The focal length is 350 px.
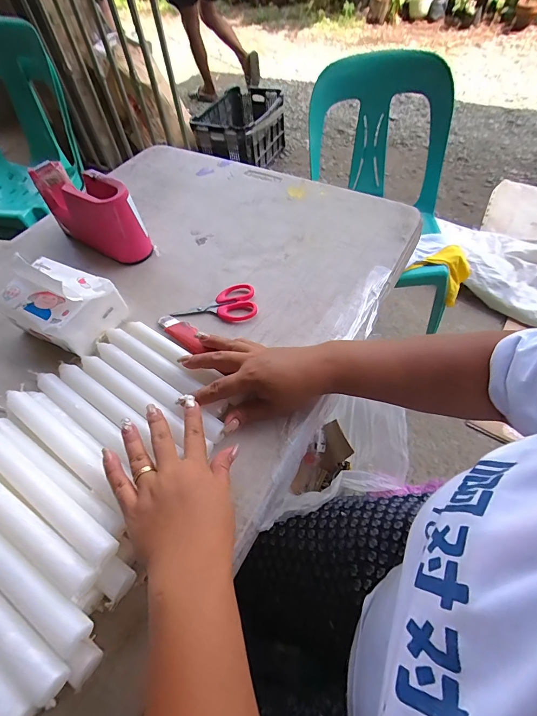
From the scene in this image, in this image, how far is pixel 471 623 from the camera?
0.554ft

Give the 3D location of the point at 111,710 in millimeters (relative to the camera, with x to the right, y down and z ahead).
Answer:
(-113, 253, 253)

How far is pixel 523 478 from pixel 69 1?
83.21 inches

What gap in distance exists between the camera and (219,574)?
241 mm

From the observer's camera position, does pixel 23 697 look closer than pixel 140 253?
Yes

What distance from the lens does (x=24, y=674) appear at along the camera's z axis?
8.78 inches

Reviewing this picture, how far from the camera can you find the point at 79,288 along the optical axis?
0.416 m

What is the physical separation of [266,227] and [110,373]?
33.5cm

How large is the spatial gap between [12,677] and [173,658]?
4.40 inches

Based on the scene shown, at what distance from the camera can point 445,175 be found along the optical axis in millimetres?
1955

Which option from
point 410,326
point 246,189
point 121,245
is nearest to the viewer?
point 121,245

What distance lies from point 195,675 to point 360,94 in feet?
3.906

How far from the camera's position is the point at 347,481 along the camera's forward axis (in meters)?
0.542

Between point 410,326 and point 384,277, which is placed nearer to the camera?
point 384,277

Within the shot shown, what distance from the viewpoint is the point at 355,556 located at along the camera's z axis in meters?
0.401

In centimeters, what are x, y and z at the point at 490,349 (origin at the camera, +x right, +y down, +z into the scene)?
(21.8, -0.8, 34.4)

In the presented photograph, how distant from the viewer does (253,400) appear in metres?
0.366

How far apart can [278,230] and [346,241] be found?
108 millimetres

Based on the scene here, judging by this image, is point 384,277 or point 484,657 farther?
point 384,277

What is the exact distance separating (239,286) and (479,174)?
2.178m

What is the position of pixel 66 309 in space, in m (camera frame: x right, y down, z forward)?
(-0.234, -0.056, 0.408)

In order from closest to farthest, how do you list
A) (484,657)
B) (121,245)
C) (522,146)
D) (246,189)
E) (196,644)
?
(484,657) < (196,644) < (121,245) < (246,189) < (522,146)

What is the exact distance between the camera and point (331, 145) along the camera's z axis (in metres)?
2.265
